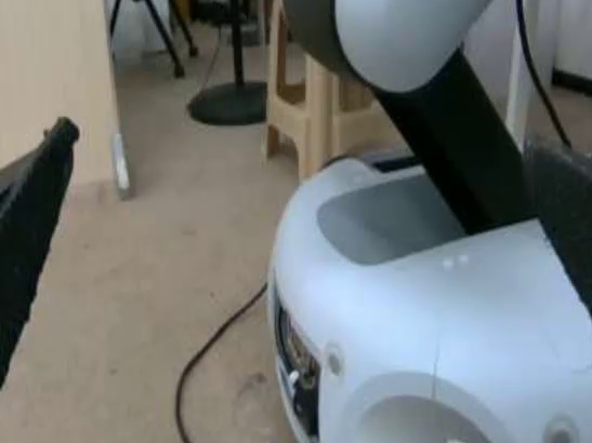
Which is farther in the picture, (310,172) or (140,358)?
(310,172)

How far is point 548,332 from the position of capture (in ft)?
1.653

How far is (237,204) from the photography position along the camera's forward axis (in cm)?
132.7

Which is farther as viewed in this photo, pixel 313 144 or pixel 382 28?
pixel 313 144

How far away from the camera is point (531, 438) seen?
466mm

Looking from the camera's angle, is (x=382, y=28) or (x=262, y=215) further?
(x=262, y=215)

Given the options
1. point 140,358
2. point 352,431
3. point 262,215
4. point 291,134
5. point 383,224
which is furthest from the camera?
point 291,134

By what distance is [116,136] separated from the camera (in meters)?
1.415

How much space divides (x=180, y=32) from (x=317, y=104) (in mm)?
1947

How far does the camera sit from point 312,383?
628mm

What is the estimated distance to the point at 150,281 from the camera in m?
1.057

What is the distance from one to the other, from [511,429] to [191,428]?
450 millimetres

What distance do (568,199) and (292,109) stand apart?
1.309m

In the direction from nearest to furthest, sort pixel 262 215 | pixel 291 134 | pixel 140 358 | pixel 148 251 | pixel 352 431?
pixel 352 431, pixel 140 358, pixel 148 251, pixel 262 215, pixel 291 134

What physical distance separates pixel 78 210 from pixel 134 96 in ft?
3.038

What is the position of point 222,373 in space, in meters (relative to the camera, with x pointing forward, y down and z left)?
(0.847, 0.179, 0.119)

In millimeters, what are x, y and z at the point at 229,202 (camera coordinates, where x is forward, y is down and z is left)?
(1328, -38, 170)

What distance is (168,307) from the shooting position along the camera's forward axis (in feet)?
3.226

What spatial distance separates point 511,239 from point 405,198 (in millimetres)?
165

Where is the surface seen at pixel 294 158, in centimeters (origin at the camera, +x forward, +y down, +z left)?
(155.6, -14.3, 0.7)

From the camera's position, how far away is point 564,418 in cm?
47.1

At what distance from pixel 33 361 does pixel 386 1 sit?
0.734 m

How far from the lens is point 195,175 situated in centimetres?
147.2
